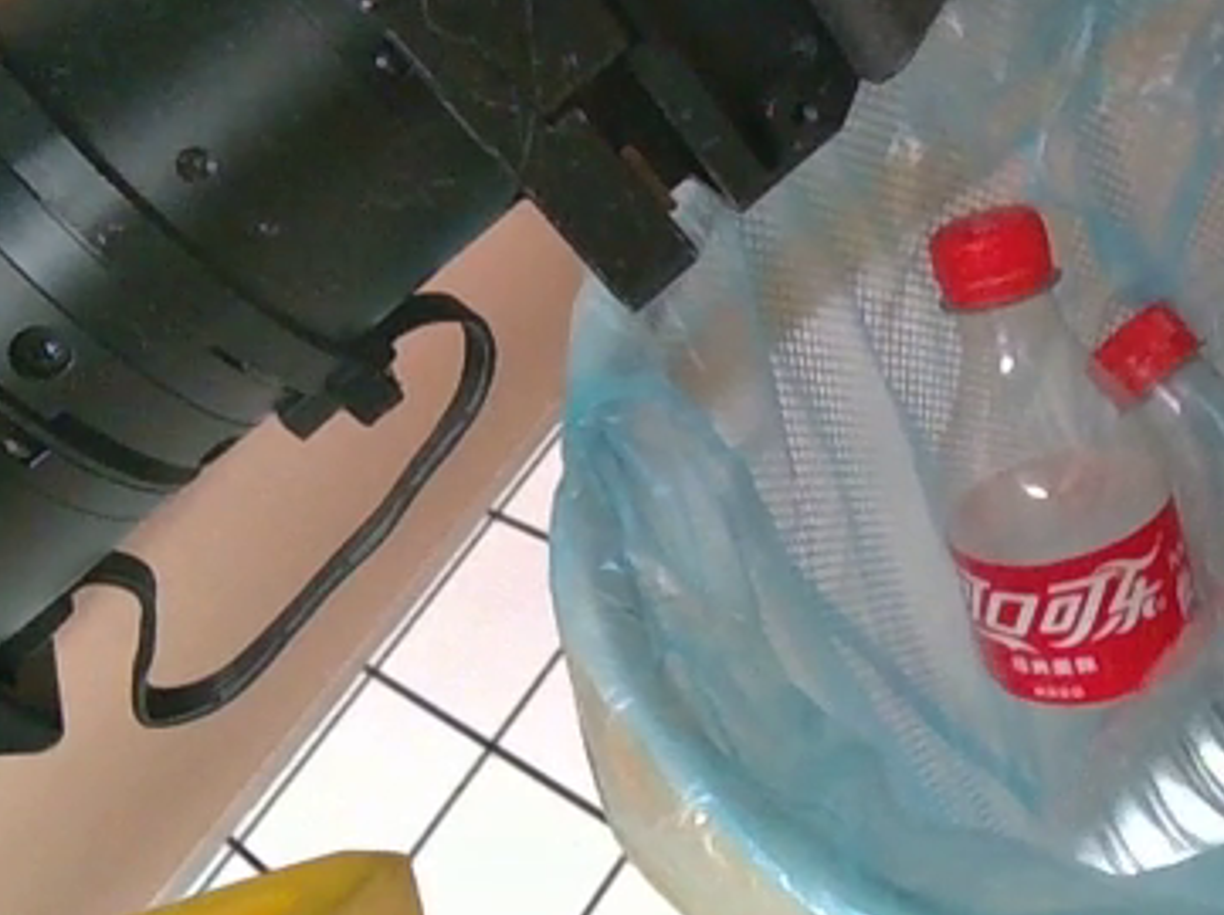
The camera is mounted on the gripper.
<question>Which object is smaller, the larger red cap at column 995, row 259 or the red-labelled bottle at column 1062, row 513, in terms of real physical size?</question>
<answer>The larger red cap.</answer>
<question>To reach the larger red cap at column 995, row 259, which vertical direction in the picture must the red-labelled bottle travel?</question>
<answer>Up.</answer>
<question>Would the red-labelled bottle need to be nudged right or left to be horizontally centred in the image?</question>
<answer>Left.</answer>
